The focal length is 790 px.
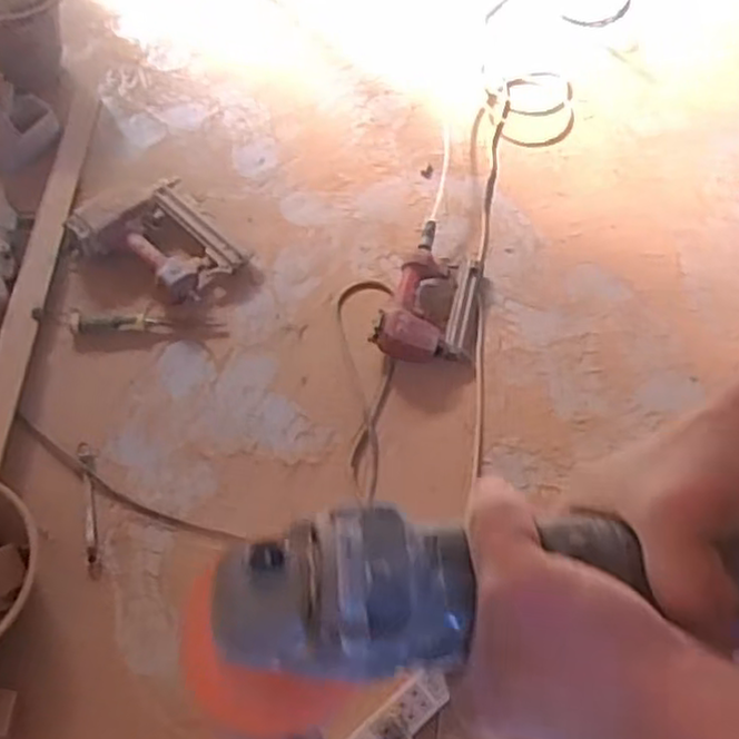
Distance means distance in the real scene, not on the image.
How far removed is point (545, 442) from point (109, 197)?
87.4cm

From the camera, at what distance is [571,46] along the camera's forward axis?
5.899ft

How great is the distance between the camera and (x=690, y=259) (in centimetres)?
152.2

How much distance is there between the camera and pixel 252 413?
1277mm

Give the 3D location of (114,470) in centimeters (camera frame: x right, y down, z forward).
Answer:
(-39.0, 15.4, 119.9)

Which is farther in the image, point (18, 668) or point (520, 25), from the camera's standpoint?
point (520, 25)

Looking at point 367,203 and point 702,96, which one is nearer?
point 367,203

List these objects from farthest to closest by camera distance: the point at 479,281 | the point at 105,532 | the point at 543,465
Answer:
1. the point at 479,281
2. the point at 543,465
3. the point at 105,532

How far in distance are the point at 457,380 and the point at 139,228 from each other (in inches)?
24.21

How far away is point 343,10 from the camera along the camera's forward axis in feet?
5.914

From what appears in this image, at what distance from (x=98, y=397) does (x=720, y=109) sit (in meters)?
1.422

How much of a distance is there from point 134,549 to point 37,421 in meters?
0.272

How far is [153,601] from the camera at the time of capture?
1.122 metres

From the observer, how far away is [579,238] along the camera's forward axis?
1.526 metres

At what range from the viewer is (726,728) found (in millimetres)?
260

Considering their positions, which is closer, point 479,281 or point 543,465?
point 543,465

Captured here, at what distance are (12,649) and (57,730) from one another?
0.389 ft

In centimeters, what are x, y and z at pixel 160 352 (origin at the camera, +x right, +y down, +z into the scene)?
(-34.9, -2.9, 131.3)

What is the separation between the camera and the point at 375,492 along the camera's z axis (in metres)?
1.200

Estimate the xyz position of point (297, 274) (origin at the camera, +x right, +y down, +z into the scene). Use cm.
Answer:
(-13.3, -17.6, 145.9)

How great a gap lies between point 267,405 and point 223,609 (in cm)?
94.9

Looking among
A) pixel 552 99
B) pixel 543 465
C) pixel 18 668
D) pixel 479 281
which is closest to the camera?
pixel 18 668

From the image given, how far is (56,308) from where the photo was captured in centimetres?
134.8
